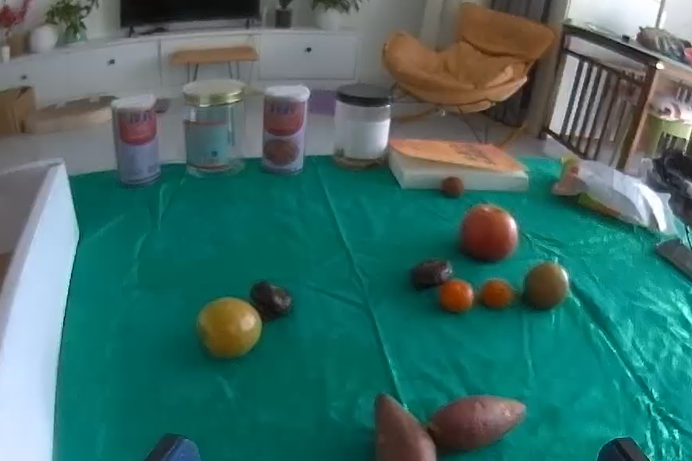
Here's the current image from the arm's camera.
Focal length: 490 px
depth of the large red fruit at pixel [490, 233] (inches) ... 20.7
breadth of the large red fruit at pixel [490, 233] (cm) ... 6.5
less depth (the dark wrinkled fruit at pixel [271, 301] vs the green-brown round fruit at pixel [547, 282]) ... dark wrinkled fruit
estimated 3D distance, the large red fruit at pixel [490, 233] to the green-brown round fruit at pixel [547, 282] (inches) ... 3.4
